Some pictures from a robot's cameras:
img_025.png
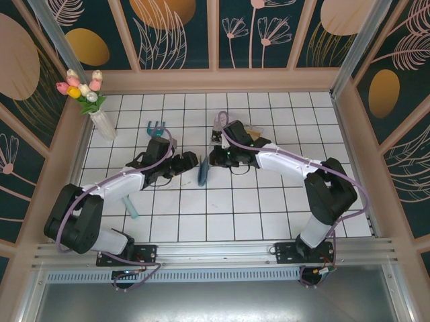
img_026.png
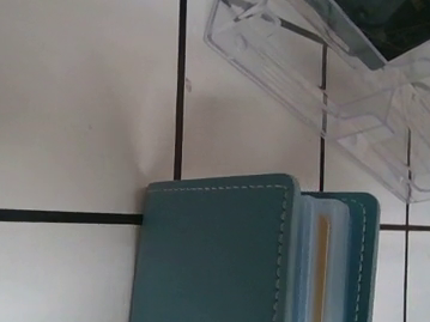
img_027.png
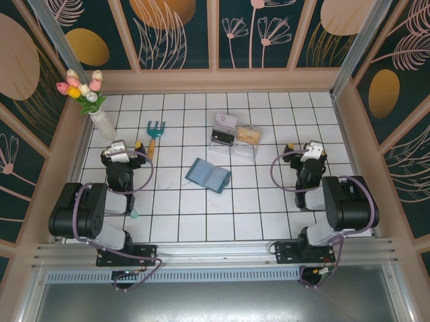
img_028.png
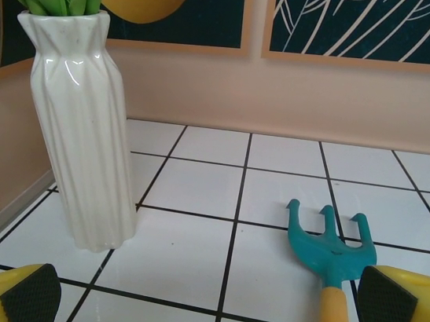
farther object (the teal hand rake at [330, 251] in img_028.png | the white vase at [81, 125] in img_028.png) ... the teal hand rake
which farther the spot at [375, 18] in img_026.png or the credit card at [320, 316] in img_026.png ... the spot at [375, 18] in img_026.png
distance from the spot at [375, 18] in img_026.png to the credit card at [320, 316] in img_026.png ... 14.2 centimetres
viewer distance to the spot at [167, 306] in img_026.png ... 15.5 centimetres
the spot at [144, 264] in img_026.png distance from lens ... 16.8 centimetres
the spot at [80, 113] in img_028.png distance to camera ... 19.4 centimetres
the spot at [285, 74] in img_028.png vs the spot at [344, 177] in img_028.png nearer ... the spot at [344, 177] in img_028.png
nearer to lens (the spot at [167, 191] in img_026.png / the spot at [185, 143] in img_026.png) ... the spot at [167, 191] in img_026.png
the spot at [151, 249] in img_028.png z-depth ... 26.5 centimetres
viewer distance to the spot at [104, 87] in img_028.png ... 19.7 centimetres
